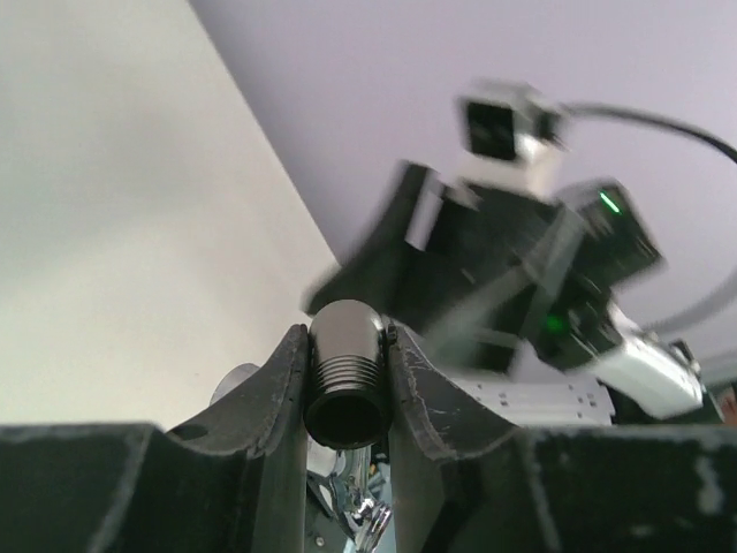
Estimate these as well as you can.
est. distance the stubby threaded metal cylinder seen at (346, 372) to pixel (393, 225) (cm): 19.7
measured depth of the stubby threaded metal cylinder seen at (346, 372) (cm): 11.8
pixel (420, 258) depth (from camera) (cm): 31.9
